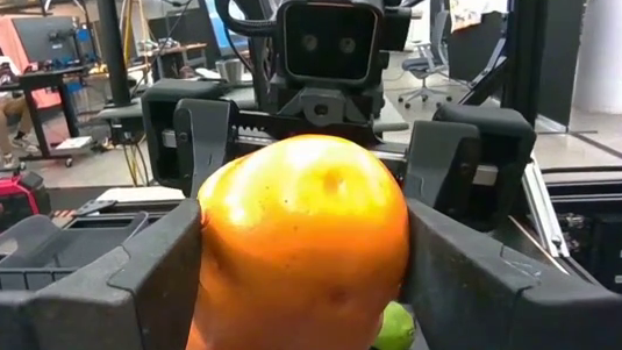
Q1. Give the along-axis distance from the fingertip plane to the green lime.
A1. The green lime is 167 mm ahead.

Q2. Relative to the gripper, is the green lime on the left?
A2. No

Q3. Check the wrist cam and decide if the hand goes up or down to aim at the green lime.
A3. Camera frame says down.

